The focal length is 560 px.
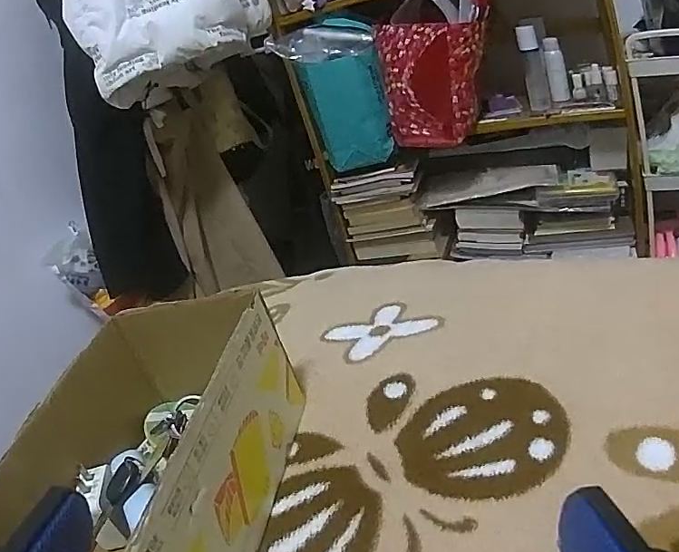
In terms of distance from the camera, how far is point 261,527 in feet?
1.063

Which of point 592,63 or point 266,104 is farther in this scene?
point 266,104

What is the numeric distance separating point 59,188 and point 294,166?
576 mm

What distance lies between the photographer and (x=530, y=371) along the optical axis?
38.9 cm

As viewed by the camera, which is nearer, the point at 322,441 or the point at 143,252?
the point at 322,441

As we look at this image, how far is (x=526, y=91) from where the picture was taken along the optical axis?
110.1 cm

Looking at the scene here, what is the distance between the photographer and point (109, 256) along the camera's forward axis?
44.90 inches

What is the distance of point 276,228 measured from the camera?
1.273 metres

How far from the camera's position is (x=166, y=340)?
43.0 cm

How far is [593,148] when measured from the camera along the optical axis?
3.470 ft

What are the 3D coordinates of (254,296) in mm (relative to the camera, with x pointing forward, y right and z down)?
(391, -60, 14)

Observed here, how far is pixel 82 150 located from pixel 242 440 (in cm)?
98.2

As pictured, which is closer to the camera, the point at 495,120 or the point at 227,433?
the point at 227,433

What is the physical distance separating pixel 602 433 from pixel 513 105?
3.053 ft

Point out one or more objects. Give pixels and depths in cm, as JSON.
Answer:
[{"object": "box", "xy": [228, 481], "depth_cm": 29.7}]

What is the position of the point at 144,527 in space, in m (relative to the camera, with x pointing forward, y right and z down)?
(0.217, -0.086, 0.109)

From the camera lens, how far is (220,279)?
1282mm

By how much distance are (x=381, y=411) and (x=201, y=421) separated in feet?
0.508
